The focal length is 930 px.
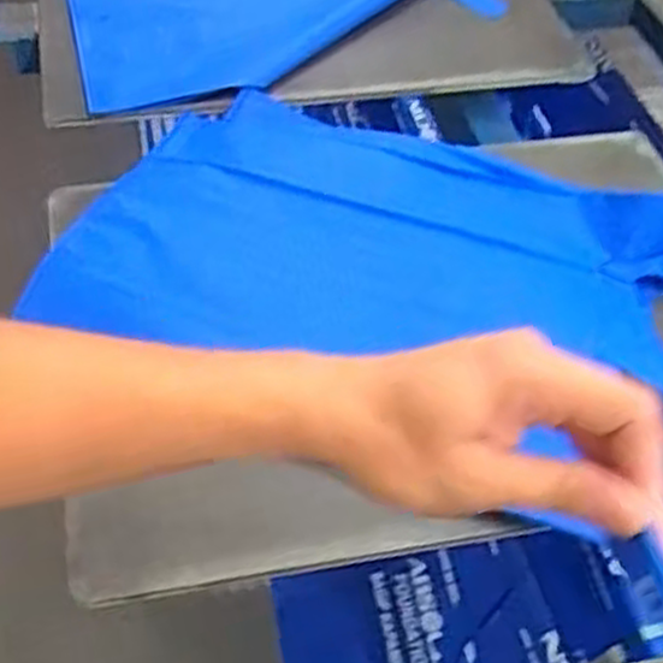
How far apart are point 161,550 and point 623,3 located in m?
0.936

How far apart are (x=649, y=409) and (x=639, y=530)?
0.042 m

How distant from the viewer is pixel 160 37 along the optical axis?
102.4 cm

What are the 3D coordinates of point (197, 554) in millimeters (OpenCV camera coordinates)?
(-94, 156, 658)

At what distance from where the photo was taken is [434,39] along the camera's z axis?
1.116 m

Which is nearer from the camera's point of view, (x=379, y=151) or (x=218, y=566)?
(x=218, y=566)

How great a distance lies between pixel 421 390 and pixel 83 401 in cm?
13.2

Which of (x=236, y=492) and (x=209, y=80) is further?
(x=209, y=80)

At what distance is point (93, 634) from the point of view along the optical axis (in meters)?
1.044

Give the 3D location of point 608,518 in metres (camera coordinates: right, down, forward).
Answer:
(0.097, 0.065, 0.336)

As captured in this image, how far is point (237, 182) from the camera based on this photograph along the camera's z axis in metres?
0.883

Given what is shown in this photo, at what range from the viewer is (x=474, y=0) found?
3.694 feet

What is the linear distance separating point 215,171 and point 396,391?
1.904 feet

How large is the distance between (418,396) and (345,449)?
0.113 ft

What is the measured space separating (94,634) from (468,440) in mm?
823

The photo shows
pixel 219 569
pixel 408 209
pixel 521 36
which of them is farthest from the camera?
pixel 521 36

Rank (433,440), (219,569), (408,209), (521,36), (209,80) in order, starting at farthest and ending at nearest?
(521,36), (209,80), (408,209), (219,569), (433,440)

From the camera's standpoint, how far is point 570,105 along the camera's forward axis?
62.10 inches

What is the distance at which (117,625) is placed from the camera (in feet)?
3.445

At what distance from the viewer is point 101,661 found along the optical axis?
104.7 centimetres

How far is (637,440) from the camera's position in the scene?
13.21 inches

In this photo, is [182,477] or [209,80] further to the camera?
[209,80]

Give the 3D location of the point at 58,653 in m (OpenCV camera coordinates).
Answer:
(-0.304, 0.358, 1.043)
